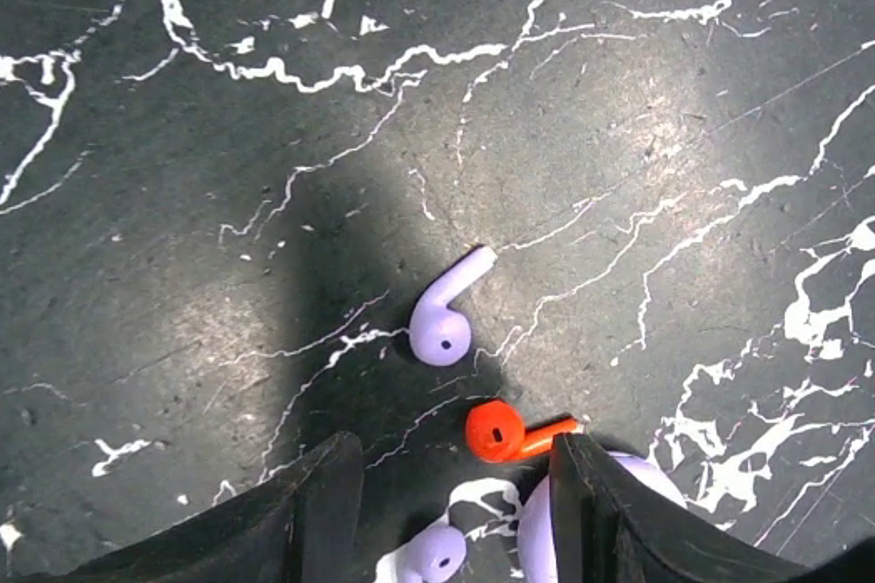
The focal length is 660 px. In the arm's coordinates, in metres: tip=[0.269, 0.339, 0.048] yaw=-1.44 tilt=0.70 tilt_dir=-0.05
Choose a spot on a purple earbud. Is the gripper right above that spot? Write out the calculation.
Purple earbud: at (440, 329)
Going straight down, the gripper lands at: (440, 408)
Gap right in the picture ≈ -0.001 m
Gap up in the picture ≈ 0.023 m
Picture right, in the arm's axes = (cos(yaw), sin(yaw)) = (cos(-1.44), sin(-1.44)) = (0.130, -0.991)
Picture up, in the arm's axes = (-sin(yaw), cos(yaw)) = (0.991, 0.130)
Move = gap right · picture right + gap up · picture up = -0.001 · (0.130, -0.991) + 0.023 · (0.991, 0.130) = (0.023, 0.004) m
Goal = tip + move = (0.269, 0.339) + (0.023, 0.004) = (0.292, 0.343) m
Distance to move = √(0.023² + 0.004²) = 0.023 m
Lined up (within 0.02 m)? 0.023 ≥ 0.02, so no
